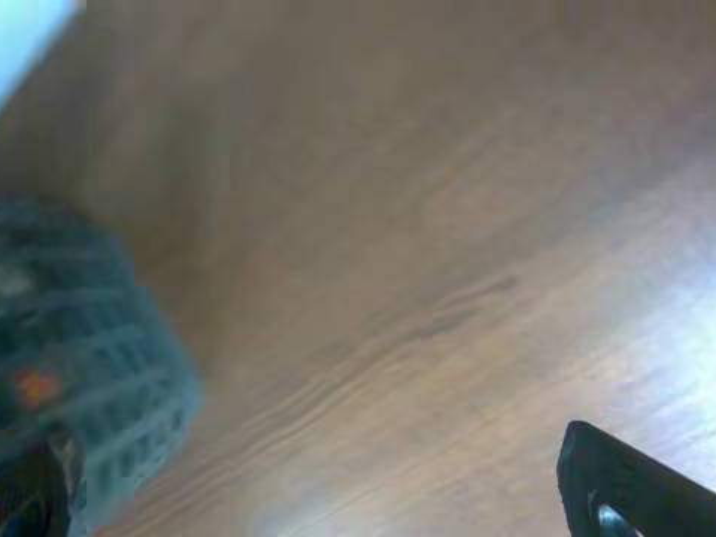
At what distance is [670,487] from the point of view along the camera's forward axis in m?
0.071

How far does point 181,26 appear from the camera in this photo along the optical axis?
15.56 inches

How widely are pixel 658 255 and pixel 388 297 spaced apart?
182 millimetres

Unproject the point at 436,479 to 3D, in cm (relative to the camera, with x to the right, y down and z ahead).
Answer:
(6.0, 16.3, 37.8)

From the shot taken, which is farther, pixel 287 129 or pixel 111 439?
pixel 287 129

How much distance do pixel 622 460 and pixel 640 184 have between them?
0.302 m

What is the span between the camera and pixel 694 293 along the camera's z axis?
32.9cm

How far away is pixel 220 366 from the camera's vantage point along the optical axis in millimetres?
413

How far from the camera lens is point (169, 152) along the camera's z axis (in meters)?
0.407

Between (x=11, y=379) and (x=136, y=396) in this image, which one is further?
(x=136, y=396)

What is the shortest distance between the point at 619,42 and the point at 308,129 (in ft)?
0.719

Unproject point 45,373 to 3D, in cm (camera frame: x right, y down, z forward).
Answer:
(-18.5, 6.2, 27.2)

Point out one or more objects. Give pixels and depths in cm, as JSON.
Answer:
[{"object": "container", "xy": [12, 343], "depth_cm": 26.5}]

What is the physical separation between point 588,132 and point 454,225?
0.350 ft

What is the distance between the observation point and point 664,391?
1.108ft

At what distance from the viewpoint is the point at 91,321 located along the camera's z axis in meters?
0.337

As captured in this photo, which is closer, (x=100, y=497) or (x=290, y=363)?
(x=100, y=497)

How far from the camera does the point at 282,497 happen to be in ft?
1.345
